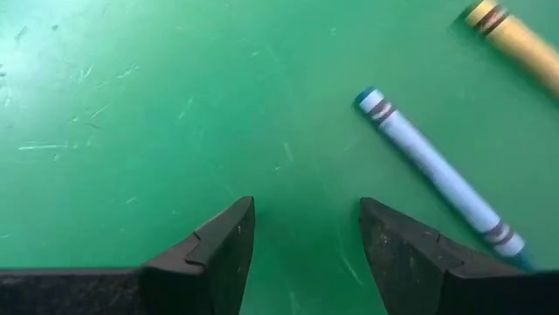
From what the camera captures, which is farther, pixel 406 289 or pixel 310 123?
pixel 310 123

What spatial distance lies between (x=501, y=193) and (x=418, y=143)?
0.04 metres

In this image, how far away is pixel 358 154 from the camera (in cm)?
11.5

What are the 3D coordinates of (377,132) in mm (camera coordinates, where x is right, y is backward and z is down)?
(39, -116, -11)

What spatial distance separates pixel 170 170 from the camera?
117 mm

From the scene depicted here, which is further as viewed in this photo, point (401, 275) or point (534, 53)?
point (534, 53)

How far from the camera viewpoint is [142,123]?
0.12m

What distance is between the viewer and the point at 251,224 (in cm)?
9.5

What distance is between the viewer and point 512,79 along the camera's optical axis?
11.7cm

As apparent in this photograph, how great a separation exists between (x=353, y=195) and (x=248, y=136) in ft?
0.16

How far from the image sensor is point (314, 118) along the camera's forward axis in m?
0.12

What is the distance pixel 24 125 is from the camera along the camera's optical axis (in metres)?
0.12

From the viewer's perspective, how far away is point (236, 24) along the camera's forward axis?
12.5 centimetres

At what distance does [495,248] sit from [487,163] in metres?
0.03

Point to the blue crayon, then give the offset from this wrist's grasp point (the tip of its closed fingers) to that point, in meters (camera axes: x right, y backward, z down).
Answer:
[441,178], offset (0.050, 0.003, -0.012)

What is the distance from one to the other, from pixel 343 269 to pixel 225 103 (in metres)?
0.08

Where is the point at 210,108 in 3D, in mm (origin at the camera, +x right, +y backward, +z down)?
(-31, -120, -22)

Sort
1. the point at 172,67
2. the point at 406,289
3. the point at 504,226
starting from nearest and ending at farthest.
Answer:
the point at 406,289 → the point at 504,226 → the point at 172,67
